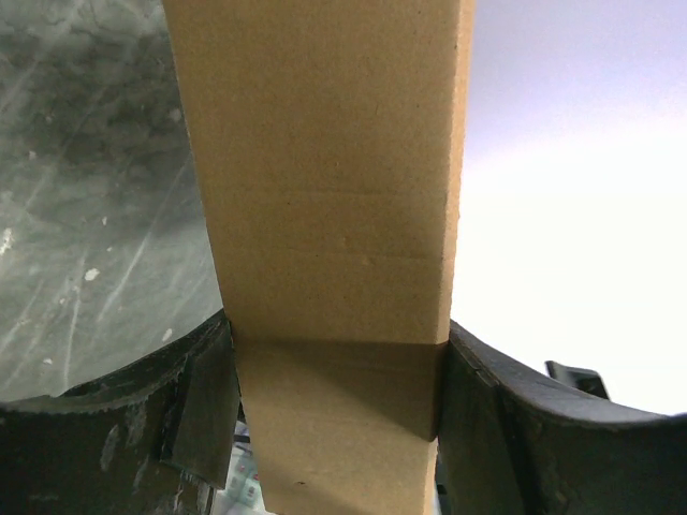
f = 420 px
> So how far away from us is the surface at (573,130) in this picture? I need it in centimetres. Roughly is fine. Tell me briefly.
Close to 66 cm.
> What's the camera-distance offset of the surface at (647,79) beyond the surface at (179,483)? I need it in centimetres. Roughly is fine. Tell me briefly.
Around 54 cm, I think.
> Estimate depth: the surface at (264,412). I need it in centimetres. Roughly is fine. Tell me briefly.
14 cm or so.
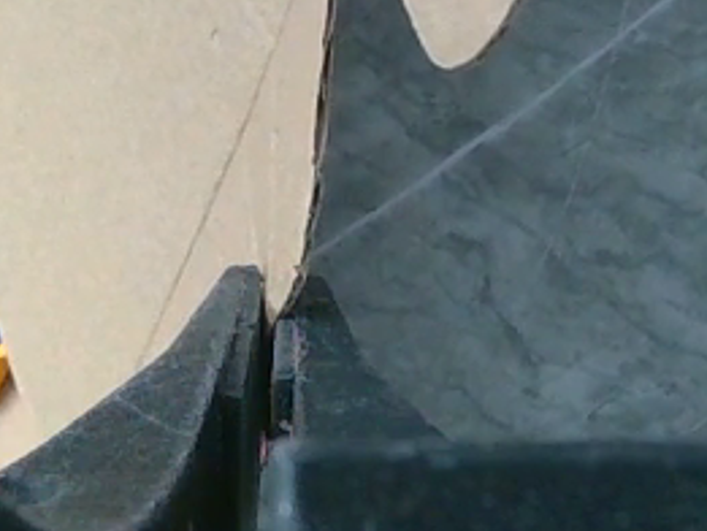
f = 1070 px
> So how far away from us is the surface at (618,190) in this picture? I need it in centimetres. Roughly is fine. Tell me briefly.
Close to 26 cm.
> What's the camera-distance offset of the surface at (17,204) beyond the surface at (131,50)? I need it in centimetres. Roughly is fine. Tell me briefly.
Around 6 cm, I think.
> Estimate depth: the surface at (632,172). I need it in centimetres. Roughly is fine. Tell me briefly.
26 cm or so.
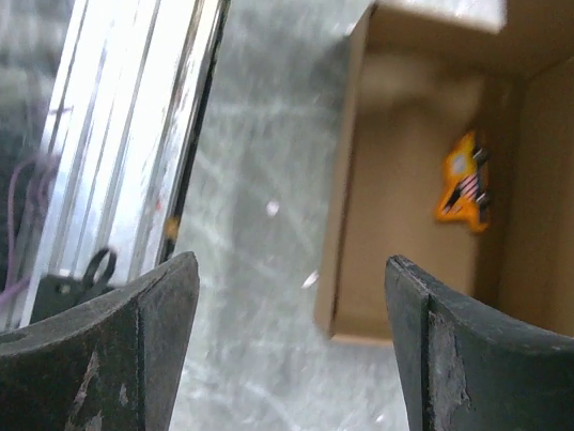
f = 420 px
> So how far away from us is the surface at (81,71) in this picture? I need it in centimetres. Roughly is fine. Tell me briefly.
Close to 34 cm.
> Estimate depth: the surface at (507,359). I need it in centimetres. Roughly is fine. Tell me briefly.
6 cm or so.
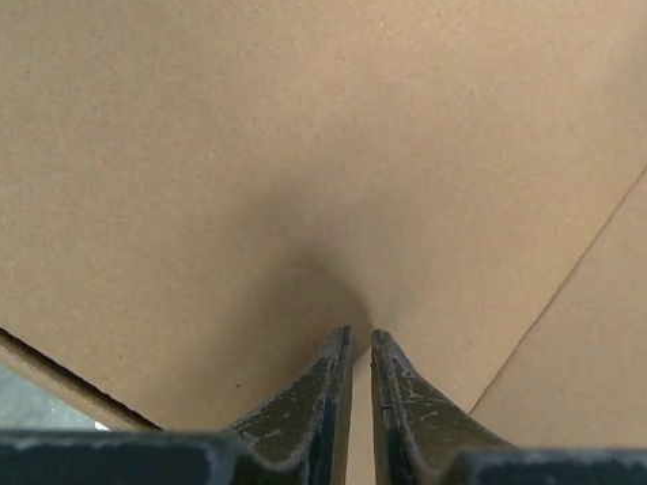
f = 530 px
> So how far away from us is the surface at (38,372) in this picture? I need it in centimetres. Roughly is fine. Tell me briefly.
Close to 11 cm.
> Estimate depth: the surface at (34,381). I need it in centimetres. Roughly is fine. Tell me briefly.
12 cm or so.
